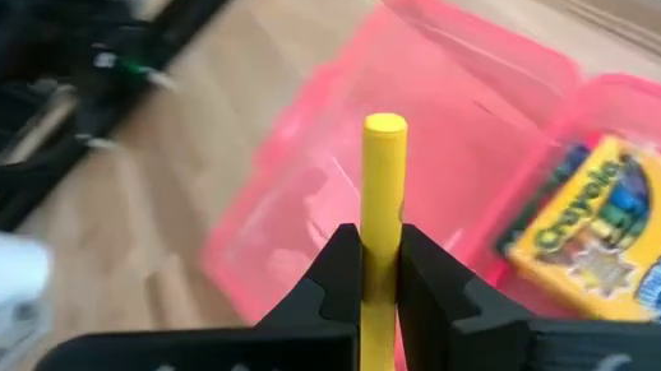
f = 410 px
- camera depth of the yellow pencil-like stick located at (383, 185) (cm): 8.8
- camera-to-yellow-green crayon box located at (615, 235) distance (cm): 15.9
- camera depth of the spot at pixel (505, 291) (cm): 20.5
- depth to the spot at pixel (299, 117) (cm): 32.4
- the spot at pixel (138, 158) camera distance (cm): 42.9
